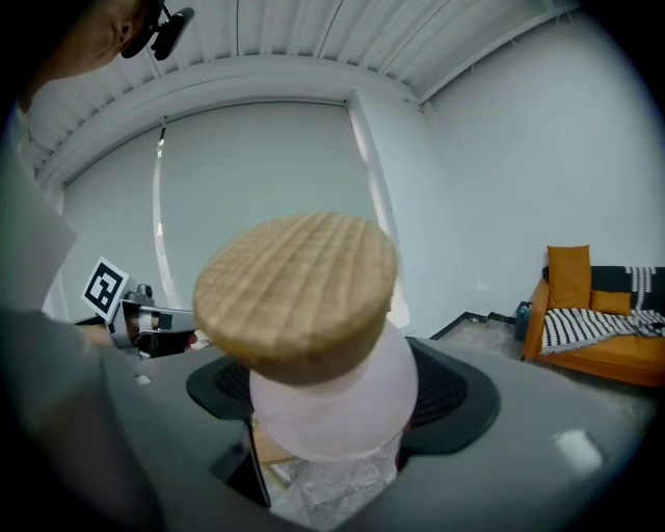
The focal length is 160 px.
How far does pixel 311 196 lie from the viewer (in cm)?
113.5

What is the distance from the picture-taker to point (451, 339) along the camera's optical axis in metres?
1.348

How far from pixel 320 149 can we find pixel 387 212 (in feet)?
2.552

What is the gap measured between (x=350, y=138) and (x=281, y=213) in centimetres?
98.1

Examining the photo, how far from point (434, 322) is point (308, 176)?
174.7cm

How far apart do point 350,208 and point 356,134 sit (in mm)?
791

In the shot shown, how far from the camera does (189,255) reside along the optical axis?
89.0 cm

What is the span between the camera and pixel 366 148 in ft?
3.978

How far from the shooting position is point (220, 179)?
927mm

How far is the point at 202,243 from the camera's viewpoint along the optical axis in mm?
915

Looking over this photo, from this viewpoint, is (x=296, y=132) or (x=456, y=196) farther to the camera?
(x=456, y=196)

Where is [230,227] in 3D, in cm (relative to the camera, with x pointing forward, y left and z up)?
(97.0, 73.7, 24.7)

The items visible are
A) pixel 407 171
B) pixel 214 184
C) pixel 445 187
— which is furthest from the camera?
pixel 445 187

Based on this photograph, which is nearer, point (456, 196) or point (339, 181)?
point (339, 181)

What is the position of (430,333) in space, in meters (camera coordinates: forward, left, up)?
(1.321, -0.934, -0.694)

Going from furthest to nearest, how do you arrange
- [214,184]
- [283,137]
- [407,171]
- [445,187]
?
[445,187], [407,171], [283,137], [214,184]

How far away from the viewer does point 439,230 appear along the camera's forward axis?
52.36 inches

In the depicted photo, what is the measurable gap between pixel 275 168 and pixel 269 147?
21.7cm

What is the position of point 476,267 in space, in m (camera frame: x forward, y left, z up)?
(1.415, -1.589, -0.061)

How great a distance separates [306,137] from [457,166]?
64.40 inches

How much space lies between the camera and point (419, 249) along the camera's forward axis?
1.233m

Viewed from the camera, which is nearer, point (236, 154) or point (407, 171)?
point (236, 154)

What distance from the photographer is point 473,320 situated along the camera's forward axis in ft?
4.723
